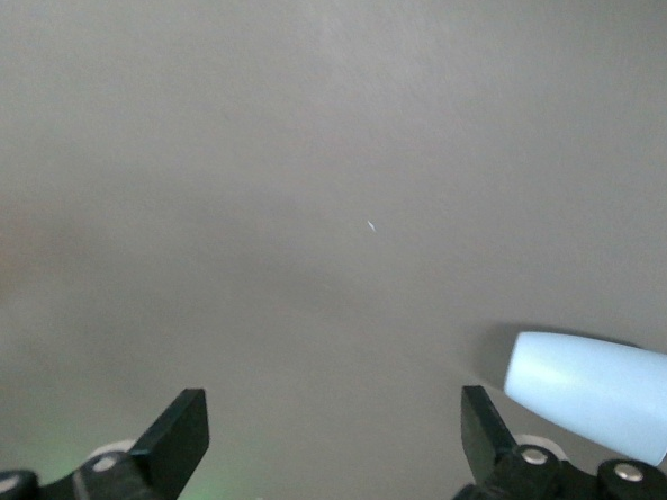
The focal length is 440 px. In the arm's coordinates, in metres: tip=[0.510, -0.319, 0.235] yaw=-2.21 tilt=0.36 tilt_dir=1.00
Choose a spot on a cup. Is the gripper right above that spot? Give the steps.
Cup: pixel (611, 392)
Where the gripper would land: (448, 291)
Offset right in the picture ≈ 0.121 m
Offset up in the picture ≈ -0.049 m
Picture right, in the arm's axes = (cos(yaw), sin(yaw)) = (cos(-2.21), sin(-2.21)) = (-0.597, -0.803)
Picture up, in the arm's axes = (-sin(yaw), cos(yaw)) = (0.803, -0.597)
Move = offset right × picture right + offset up × picture up = 0.121 × (-0.597, -0.803) + (-0.049) × (0.803, -0.597) = (-0.112, -0.068) m
New position = tip + move = (0.510, -0.319) + (-0.112, -0.068) = (0.398, -0.387) m
Distance to move = √((-0.112)² + (-0.068)²) = 0.131 m
Lined up (within 0.02 m)? 0.131 ≥ 0.02, so no
